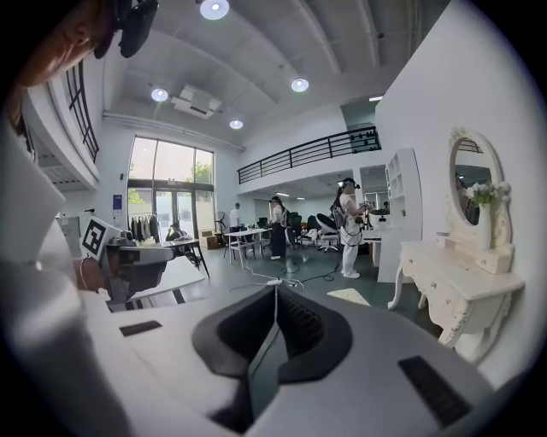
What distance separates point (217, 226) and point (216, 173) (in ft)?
7.908

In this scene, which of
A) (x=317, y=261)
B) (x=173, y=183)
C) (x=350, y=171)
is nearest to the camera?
(x=317, y=261)

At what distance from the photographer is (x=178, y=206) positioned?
438.0 cm

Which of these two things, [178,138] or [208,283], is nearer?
[208,283]

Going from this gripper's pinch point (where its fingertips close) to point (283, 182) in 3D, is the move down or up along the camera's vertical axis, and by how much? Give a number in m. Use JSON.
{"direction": "up", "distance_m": 1.572}

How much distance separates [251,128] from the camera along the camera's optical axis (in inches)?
222.77

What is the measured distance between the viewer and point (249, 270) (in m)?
2.463

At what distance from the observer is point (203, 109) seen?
340.6 centimetres

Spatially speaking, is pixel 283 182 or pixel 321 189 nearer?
pixel 283 182

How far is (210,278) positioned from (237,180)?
5.122m

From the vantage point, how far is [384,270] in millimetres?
1465

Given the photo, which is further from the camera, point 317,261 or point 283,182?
point 283,182

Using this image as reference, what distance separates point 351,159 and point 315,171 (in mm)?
1213

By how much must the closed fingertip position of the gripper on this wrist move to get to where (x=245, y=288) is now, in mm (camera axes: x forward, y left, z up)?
(1717, 446, -977)

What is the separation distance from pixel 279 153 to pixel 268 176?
3.411 ft

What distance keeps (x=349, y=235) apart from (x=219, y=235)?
4.520 metres

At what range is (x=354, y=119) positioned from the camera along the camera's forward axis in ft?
11.269

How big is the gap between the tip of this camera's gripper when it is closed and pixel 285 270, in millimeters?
2498

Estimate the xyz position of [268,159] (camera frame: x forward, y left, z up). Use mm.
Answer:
(5231, 274, 2712)

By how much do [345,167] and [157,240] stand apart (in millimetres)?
6796

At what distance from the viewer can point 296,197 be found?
21.405 ft

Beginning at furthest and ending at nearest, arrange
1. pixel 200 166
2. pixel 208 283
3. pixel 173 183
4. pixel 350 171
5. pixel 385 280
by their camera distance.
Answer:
pixel 200 166 → pixel 173 183 → pixel 350 171 → pixel 208 283 → pixel 385 280

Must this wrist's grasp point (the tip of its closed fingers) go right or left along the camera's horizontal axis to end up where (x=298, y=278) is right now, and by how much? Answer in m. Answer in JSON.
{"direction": "right", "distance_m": 0.403}

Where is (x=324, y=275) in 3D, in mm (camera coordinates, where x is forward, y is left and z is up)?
(2044, -851, -932)

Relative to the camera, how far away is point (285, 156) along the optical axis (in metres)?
4.752

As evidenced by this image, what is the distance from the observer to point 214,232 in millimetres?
5278

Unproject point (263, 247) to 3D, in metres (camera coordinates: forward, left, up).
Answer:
(4.171, 0.378, -0.849)
